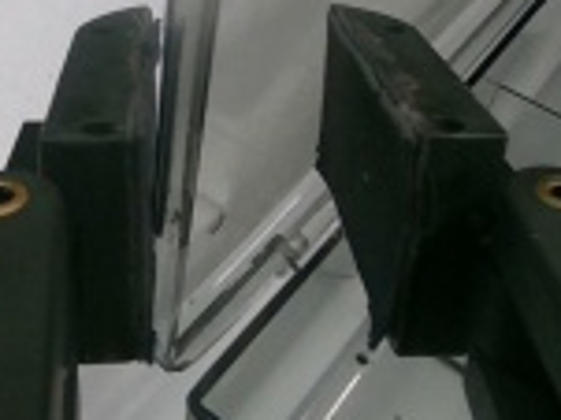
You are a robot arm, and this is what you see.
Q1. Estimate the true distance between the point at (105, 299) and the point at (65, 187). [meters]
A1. 0.012 metres.

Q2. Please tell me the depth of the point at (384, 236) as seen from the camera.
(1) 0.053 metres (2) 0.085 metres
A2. 2

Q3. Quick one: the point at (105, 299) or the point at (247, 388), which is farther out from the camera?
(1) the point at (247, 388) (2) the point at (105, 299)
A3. 1

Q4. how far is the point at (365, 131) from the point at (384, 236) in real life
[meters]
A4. 0.012 metres.

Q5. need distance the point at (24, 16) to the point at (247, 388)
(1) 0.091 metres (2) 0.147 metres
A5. 2

